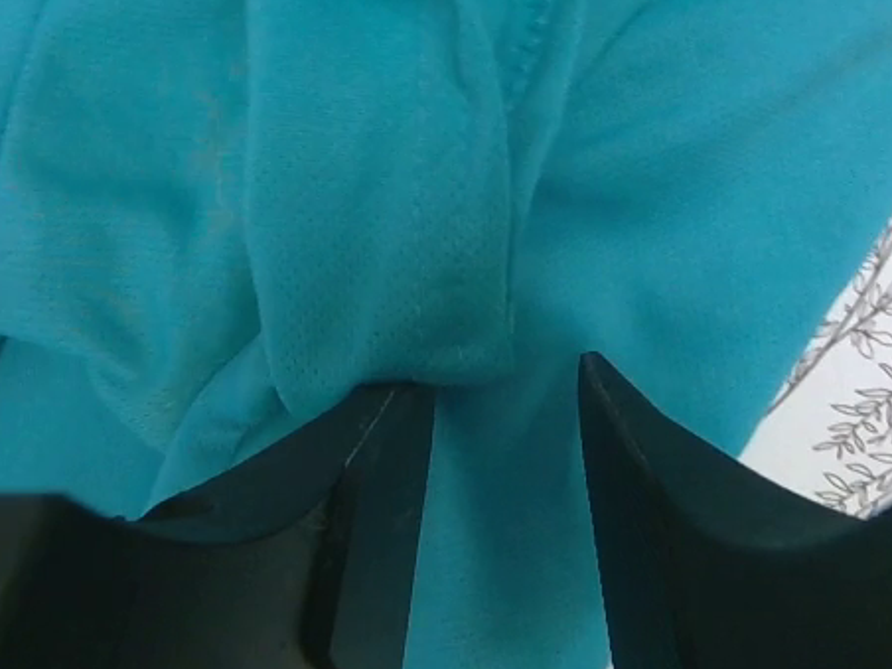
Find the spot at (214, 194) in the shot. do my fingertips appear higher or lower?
In the shot, the fingertips appear lower than the spot at (214, 194).
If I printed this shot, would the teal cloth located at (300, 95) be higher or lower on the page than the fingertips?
In the shot, the teal cloth located at (300, 95) appears higher than the fingertips.
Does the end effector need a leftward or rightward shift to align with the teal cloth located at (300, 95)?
Left for the teal cloth located at (300, 95).
